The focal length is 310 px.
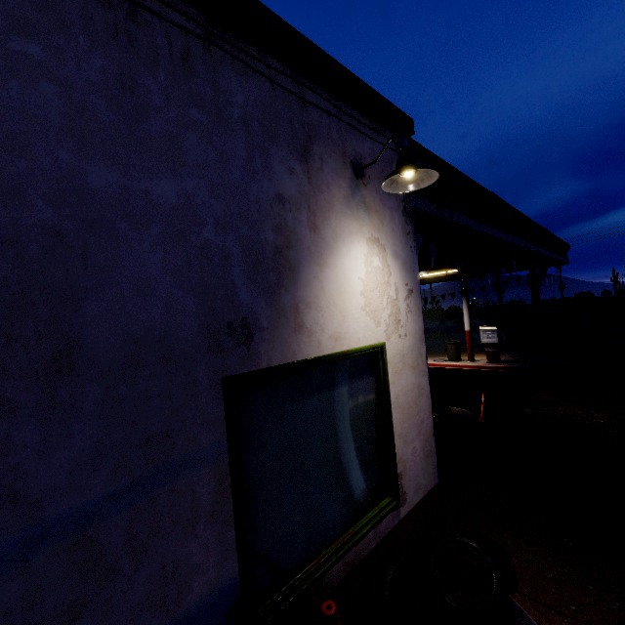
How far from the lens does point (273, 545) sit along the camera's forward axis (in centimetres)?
209

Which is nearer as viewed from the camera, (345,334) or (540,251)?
(345,334)

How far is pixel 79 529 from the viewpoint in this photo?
4.43ft

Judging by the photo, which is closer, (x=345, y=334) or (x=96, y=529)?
(x=96, y=529)

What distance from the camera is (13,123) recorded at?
1295 mm

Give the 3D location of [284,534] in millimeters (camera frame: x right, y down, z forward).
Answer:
(-192, 1536, 2160)

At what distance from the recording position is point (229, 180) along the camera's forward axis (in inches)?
78.5

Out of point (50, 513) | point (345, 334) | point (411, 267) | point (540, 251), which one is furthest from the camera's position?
point (540, 251)

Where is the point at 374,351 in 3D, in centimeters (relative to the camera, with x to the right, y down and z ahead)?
(59, 37, 297)

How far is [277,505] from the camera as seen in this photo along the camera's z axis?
2137 millimetres

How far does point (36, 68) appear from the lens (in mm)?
1360

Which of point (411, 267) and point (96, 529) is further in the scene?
point (411, 267)

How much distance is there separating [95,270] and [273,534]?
1956mm

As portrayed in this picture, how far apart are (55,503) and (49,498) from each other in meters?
0.03

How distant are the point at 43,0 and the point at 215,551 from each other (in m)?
2.84

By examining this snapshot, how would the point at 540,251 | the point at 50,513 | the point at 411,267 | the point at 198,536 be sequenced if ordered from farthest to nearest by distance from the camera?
1. the point at 540,251
2. the point at 411,267
3. the point at 198,536
4. the point at 50,513

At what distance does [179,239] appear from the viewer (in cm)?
174

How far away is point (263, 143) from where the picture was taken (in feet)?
7.23

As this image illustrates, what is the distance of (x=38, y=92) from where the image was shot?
4.46 ft

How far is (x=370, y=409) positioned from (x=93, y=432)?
7.22 ft

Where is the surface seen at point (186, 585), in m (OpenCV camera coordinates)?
(-0.66, 1.43, 1.64)

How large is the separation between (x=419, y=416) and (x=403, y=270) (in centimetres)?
163

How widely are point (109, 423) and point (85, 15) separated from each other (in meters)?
1.95
